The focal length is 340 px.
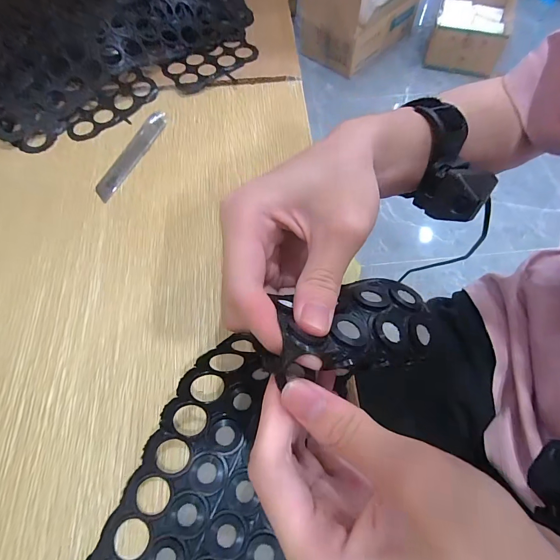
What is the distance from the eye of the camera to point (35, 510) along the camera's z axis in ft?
0.630

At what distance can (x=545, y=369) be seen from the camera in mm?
294

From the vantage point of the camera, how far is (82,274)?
0.850ft

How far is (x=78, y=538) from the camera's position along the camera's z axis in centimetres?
18.2

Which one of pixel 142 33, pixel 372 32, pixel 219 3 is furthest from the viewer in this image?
pixel 372 32

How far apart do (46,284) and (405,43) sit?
1.913 metres

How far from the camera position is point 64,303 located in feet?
0.812

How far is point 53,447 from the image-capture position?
0.206 meters

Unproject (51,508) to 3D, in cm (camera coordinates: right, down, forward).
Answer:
(-13.1, 13.1, 19.2)

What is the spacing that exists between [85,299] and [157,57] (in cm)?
26.4

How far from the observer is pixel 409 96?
158.4cm

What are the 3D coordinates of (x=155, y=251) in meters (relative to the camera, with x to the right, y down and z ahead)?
(-0.097, -0.021, 0.265)

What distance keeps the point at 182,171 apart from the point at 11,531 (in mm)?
274

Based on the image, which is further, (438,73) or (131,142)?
(438,73)

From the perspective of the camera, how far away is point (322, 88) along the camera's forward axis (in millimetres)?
1536

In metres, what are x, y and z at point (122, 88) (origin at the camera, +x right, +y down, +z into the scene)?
(-0.159, -0.193, 0.349)

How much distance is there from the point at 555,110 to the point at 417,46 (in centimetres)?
176.3

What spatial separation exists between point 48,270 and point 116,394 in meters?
0.118

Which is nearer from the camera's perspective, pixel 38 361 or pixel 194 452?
pixel 194 452

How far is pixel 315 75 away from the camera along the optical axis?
152.6 centimetres

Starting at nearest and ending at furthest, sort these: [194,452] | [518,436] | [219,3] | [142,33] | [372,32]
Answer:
[194,452]
[518,436]
[142,33]
[219,3]
[372,32]

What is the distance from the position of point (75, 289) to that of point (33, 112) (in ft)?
0.646

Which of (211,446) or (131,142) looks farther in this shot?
(131,142)
